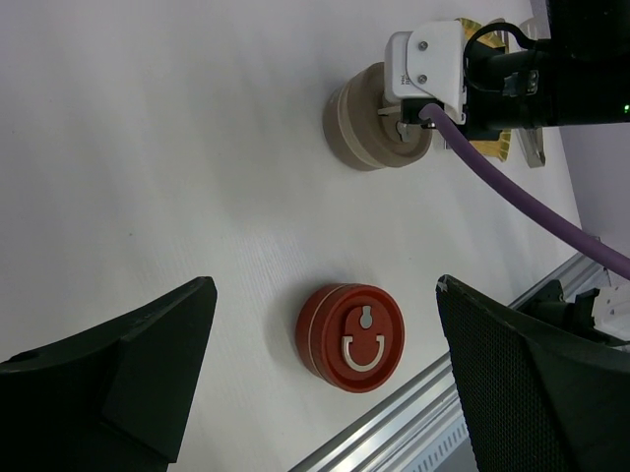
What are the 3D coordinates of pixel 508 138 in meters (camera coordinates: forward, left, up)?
(0.631, -0.311, 0.163)

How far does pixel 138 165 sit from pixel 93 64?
3.83 inches

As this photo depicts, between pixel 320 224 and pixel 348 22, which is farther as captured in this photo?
pixel 348 22

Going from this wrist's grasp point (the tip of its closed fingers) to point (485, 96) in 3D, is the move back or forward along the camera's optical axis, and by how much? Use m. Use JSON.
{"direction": "forward", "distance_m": 0.141}

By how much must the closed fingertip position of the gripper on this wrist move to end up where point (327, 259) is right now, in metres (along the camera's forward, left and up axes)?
(0.319, -0.008, -0.008)

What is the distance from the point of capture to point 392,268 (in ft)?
1.71

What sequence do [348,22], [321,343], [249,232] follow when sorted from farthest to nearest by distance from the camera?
[348,22]
[249,232]
[321,343]

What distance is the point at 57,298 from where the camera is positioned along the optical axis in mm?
322

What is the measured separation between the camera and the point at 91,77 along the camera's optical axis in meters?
0.34

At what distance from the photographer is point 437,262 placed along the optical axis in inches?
22.43

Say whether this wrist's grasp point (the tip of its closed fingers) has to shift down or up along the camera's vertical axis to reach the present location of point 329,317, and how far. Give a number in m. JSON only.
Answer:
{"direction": "down", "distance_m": 0.064}

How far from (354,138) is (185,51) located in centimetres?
19.9

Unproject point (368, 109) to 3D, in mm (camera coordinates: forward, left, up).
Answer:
(412, -52, 136)

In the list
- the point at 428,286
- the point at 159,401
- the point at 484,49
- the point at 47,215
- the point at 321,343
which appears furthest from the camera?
the point at 428,286

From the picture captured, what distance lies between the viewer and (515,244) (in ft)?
2.23

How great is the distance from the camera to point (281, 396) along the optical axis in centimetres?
42.7

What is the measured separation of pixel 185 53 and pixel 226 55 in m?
0.04

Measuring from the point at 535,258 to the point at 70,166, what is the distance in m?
0.73

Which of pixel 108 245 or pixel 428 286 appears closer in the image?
pixel 108 245

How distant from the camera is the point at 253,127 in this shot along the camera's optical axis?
42.6cm

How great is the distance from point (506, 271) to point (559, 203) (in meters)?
0.23

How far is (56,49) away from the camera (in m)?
0.33

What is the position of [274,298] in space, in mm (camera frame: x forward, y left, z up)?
(429, 51, -69)

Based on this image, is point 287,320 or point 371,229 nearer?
point 287,320

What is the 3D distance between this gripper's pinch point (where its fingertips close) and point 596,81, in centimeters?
23.3

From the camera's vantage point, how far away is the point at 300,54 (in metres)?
0.46

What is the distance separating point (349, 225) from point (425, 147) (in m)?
0.13
